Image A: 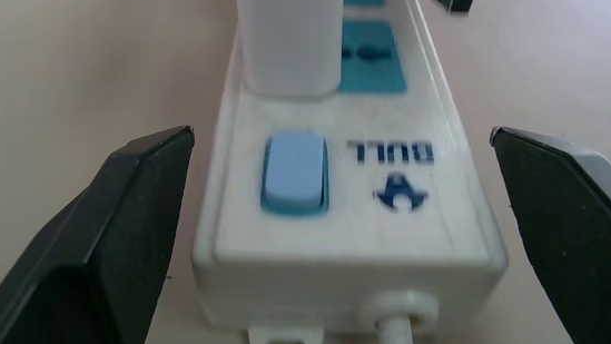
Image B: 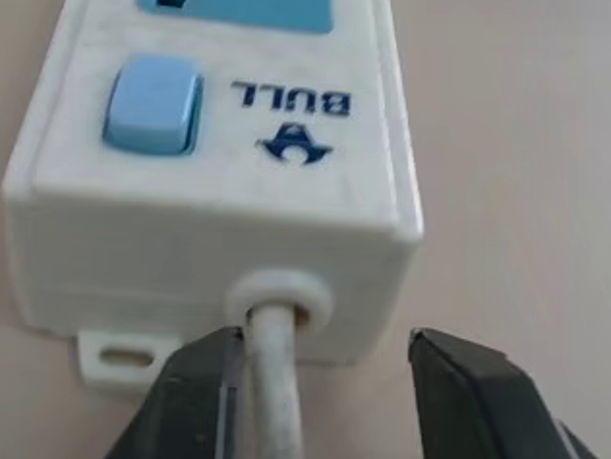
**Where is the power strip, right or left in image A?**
right

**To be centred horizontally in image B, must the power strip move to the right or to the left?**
right

